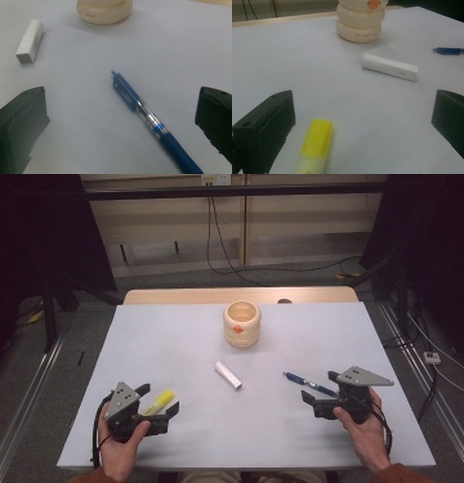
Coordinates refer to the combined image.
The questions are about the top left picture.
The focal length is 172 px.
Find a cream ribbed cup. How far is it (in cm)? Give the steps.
Position in the image: (104, 6)
Edges: (76, 6), (131, 6)
Span in the image = 131 - 76 = 55 px
Physical span ≈ 9.5 cm
Depth = focal length · physical span / span in the image = 172 · 9.5 / 55 = 29.7 cm
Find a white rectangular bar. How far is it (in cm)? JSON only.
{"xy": [30, 42], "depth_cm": 24.4}
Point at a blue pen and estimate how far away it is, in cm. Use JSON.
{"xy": [143, 109], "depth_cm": 16.7}
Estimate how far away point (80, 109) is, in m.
0.182
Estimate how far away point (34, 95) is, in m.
0.083
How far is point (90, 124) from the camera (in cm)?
16.9
